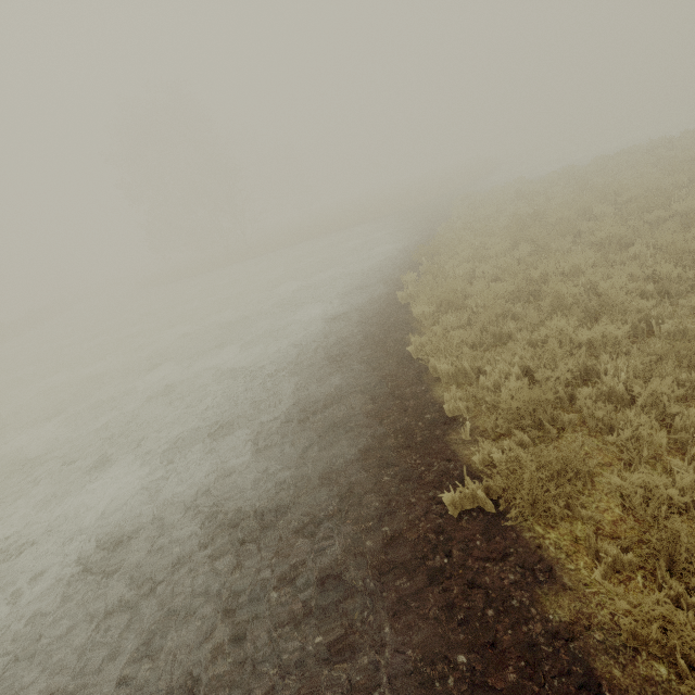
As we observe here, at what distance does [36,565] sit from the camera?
4.97 meters

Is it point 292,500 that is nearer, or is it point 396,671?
point 396,671

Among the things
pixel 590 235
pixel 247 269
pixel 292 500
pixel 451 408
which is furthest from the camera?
pixel 247 269

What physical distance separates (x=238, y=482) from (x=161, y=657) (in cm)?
206

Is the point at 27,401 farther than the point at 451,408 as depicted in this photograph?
Yes

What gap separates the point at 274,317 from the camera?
40.2 ft

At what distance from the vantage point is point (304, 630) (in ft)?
10.1

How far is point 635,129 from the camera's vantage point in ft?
94.1

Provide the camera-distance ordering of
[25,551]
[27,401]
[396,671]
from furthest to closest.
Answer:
[27,401], [25,551], [396,671]

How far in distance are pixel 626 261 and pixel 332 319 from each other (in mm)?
6741

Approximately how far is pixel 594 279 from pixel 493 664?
6187 millimetres

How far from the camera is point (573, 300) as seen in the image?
6.00 metres

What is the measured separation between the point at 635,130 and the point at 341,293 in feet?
106

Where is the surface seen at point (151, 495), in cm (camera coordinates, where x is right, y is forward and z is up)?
(-311, 552, -235)

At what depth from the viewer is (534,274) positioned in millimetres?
6660

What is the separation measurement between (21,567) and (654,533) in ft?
25.0

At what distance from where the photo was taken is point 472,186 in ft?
89.1

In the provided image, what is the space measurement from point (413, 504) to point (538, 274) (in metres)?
5.23

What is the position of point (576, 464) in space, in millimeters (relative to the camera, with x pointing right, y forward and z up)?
(2081, 3164, -1063)

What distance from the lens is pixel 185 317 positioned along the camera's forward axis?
58.3 ft

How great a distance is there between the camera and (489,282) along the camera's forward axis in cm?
814

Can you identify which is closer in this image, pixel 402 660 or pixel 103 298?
pixel 402 660

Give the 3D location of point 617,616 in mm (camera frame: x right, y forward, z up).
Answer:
(1929, 2484, -1922)
